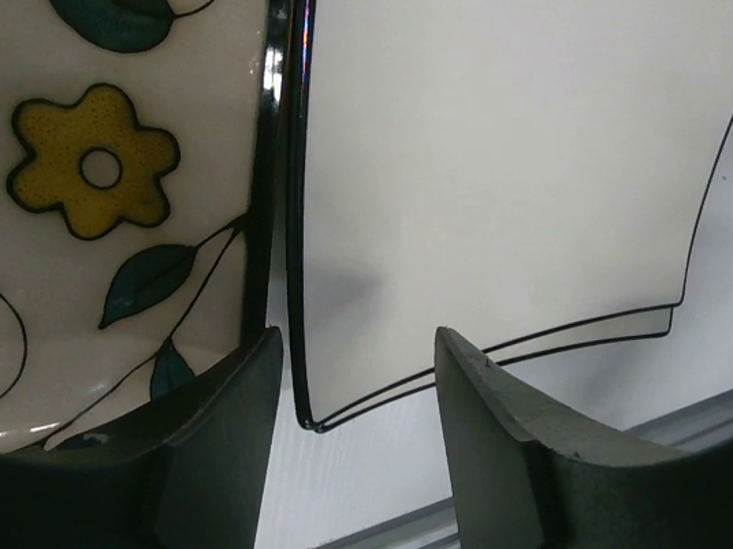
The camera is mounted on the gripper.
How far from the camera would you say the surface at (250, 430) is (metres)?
0.110 m
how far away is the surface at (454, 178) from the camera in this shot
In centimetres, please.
17.1 cm
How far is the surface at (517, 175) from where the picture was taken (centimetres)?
18.7 cm
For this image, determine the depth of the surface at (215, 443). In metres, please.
0.084 m
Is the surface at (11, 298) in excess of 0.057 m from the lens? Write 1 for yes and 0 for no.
1
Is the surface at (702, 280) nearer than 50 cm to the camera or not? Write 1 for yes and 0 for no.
1
